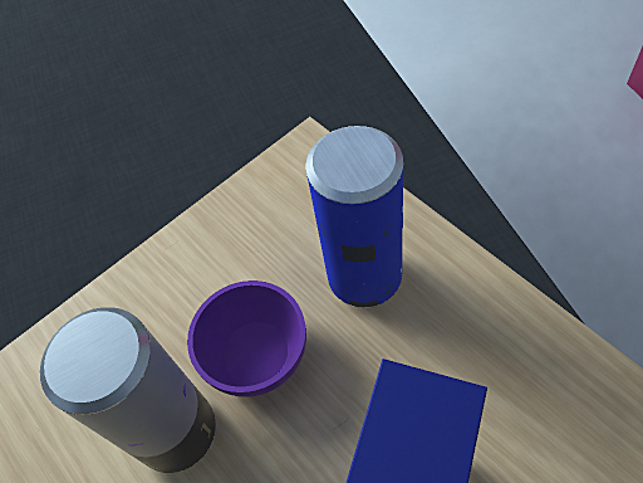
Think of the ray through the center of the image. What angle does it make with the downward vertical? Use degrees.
32°.
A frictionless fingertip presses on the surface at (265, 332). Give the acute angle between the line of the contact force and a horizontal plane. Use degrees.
90°.
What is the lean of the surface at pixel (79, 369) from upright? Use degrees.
90°.
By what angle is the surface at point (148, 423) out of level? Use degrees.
90°.
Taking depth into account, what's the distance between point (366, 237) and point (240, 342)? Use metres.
0.132 m.
